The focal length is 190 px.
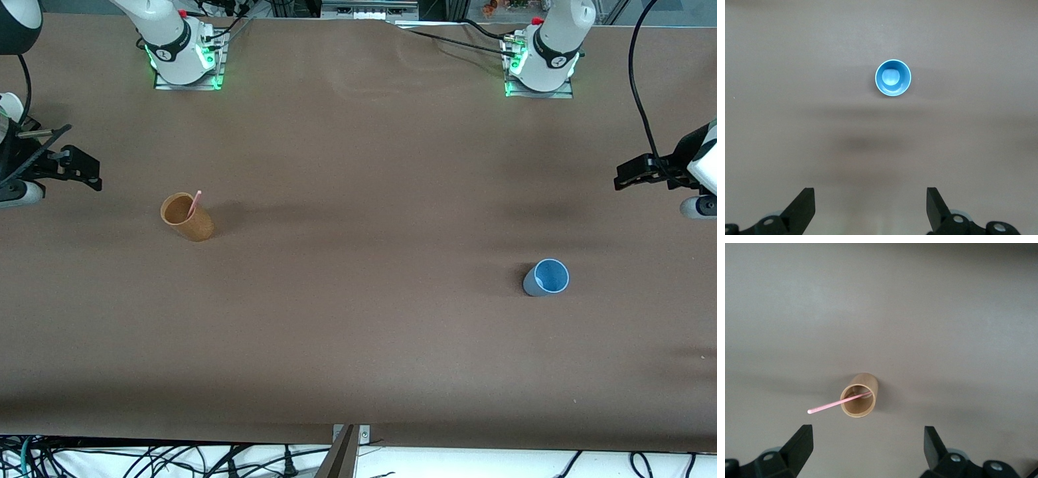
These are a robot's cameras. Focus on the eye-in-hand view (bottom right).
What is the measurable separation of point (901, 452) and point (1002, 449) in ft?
1.011

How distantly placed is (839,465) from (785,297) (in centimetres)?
52.9

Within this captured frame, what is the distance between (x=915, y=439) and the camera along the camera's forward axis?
22.62 inches

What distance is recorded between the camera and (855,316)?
52.1 cm

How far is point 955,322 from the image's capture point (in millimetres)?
515

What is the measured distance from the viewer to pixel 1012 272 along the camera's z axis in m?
0.490

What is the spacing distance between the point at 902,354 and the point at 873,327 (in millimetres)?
112

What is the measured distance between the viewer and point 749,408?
0.573m

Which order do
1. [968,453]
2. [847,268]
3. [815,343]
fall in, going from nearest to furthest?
[847,268] < [815,343] < [968,453]

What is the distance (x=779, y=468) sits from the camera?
0.318 ft

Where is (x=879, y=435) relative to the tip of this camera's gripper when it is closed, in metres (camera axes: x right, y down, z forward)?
(0.002, 0.165, 0.412)

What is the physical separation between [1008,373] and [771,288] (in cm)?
70.3

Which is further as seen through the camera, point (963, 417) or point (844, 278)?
point (963, 417)

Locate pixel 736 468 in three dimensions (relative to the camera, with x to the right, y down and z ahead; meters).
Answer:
(-0.078, 0.058, 0.101)

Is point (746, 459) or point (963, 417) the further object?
point (746, 459)

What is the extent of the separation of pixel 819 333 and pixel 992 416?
1.821 ft

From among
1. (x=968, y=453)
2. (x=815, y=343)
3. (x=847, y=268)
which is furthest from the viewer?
(x=968, y=453)

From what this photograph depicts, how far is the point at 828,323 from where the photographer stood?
0.526 meters

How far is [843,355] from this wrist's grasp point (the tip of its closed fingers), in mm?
396

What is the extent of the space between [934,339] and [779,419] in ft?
1.710

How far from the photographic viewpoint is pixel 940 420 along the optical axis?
0.562m

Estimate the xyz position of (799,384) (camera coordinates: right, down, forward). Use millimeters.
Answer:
(-244, 69, 556)

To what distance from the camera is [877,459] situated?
589 mm

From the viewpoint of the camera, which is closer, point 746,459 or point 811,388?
point 811,388

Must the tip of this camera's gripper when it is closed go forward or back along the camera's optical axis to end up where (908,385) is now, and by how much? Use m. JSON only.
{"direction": "forward", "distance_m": 0.384}

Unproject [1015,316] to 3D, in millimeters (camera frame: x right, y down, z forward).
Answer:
(360, -122, 507)

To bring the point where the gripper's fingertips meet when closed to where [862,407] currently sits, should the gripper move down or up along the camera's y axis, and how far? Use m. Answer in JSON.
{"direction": "down", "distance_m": 0.057}
